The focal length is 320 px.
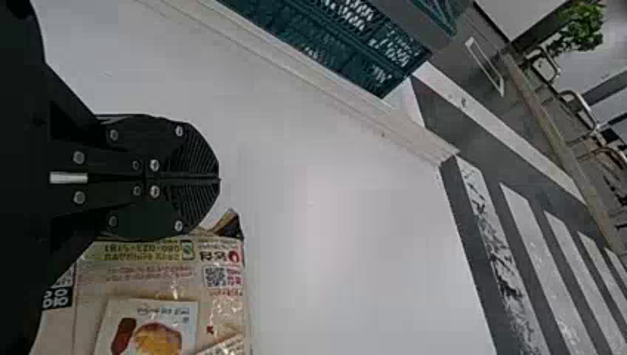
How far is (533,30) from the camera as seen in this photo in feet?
27.602

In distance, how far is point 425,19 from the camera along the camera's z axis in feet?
1.343

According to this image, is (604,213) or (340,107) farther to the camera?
(604,213)

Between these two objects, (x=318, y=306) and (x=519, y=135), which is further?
(x=519, y=135)

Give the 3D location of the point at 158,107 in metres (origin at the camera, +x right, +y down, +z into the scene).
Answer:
(-0.143, -0.062, 0.286)

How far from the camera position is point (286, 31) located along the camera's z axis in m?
0.416

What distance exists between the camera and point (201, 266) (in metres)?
0.228

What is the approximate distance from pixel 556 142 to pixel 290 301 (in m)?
7.163

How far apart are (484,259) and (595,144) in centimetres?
581.4

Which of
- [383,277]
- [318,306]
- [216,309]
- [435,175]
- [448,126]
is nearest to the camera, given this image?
[216,309]

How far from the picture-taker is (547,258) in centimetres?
290.9

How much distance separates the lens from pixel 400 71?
477 millimetres

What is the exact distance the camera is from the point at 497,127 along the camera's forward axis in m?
4.049

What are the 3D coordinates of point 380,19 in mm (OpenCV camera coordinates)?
(80, -200, 410)

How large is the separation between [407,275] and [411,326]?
0.184 feet

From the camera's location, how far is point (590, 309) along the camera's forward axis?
115.71 inches

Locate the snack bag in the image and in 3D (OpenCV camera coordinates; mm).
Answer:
(148,271), at (-109, 61, 206)

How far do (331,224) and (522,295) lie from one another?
8.207 feet
